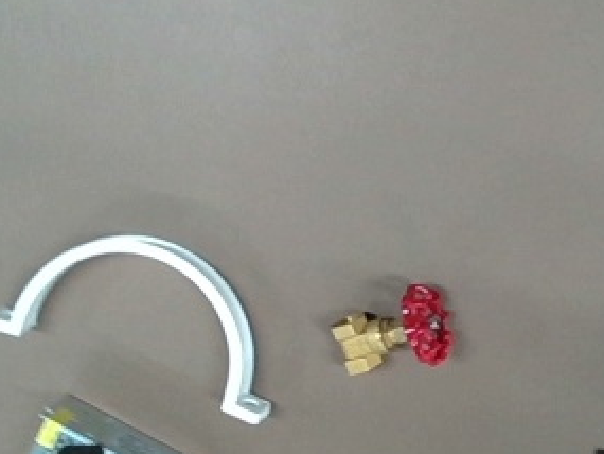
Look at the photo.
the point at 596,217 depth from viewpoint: 514 mm
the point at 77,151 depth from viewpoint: 577 mm
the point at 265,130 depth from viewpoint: 549 mm
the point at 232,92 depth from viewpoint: 549 mm
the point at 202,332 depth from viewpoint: 580 mm
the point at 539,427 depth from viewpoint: 543 mm
